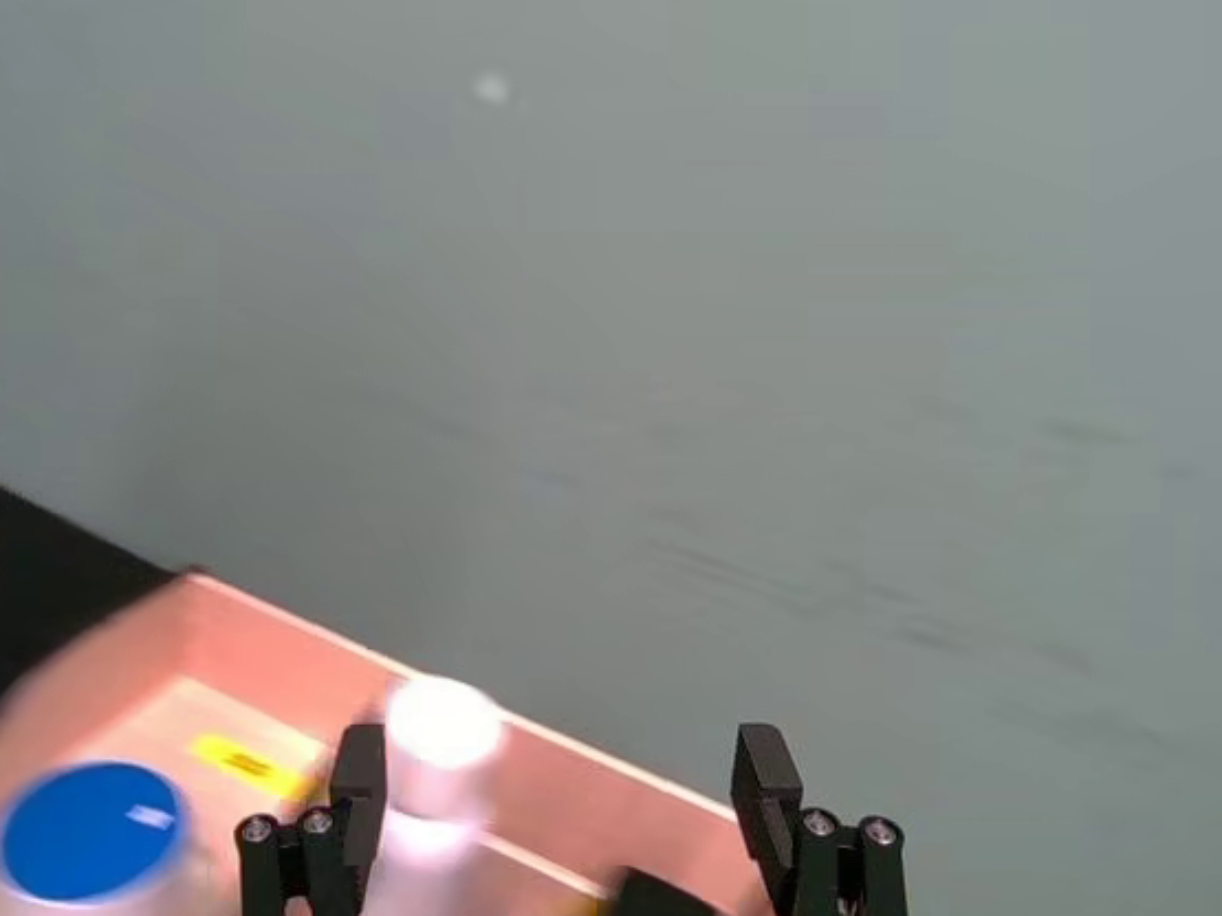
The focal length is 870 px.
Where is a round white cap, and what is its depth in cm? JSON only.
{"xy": [445, 732], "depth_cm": 24.8}
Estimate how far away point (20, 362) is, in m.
0.62
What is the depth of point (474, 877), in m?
0.30
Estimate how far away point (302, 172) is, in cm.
49.4
